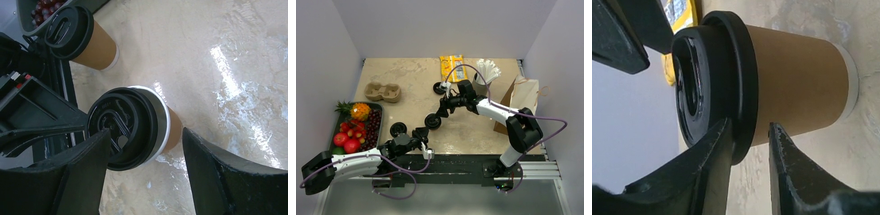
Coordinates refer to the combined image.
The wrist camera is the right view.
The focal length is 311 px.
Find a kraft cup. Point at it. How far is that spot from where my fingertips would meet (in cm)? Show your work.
Where the fingertips would meet: pixel (750, 128), depth: about 14.8 cm
Kraft cup: pixel (794, 86), depth: about 17.6 cm
Forward = object depth - fingertip depth = 17.6 - 14.8 = 2.8 cm
Right of the fingertips: about 2.3 cm
Down from the fingertips: about -1.9 cm
Straight-line distance = sqrt(forward^2 + right^2 + down^2) = sqrt(2.8^2 + 2.3^2 + (-1.9)^2) = 4.1 cm
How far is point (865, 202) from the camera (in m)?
0.03
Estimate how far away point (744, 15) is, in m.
0.38
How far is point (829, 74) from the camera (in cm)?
19.6
